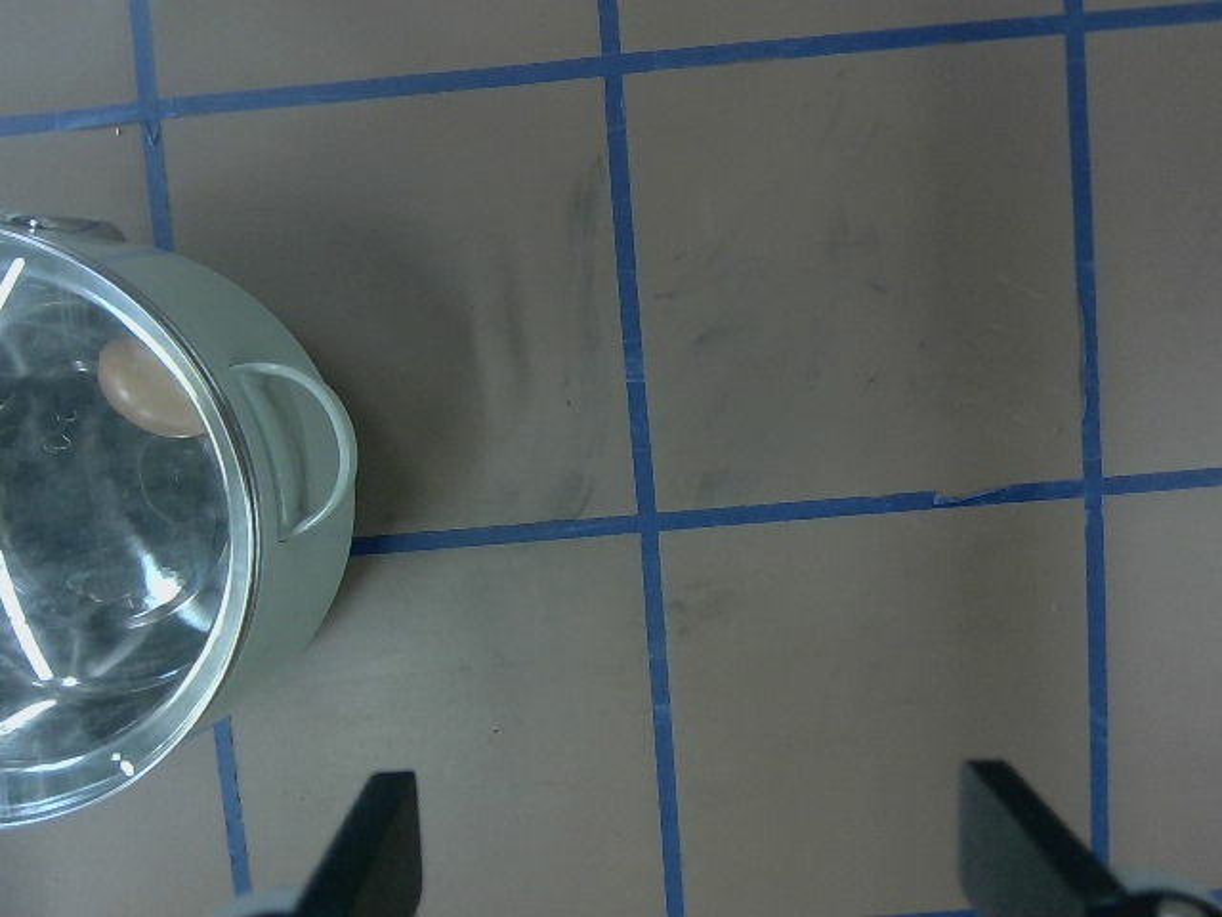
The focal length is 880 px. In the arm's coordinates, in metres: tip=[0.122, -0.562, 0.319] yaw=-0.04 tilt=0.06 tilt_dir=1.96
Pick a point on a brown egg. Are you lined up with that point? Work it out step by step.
Brown egg: pixel (142, 390)
Going straight down, the gripper lands at: (654, 542)
Error right in the picture ≈ -0.234 m
Error up in the picture ≈ 0.082 m
Picture right, in the arm's axes = (cos(yaw), sin(yaw)) = (cos(-0.04), sin(-0.04)) = (0.999, -0.040)
Picture up, in the arm's axes = (-sin(yaw), cos(yaw)) = (0.040, 0.999)
Move = error right · picture right + error up · picture up = -0.234 · (0.999, -0.040) + 0.082 · (0.040, 0.999) = (-0.230, 0.091) m
Goal = tip + move = (0.122, -0.562) + (-0.230, 0.091) = (-0.108, -0.471) m
Distance to move = √((-0.230)² + 0.091²) = 0.247 m
Lined up (within 0.02 m)? 0.247 ≥ 0.02, so no
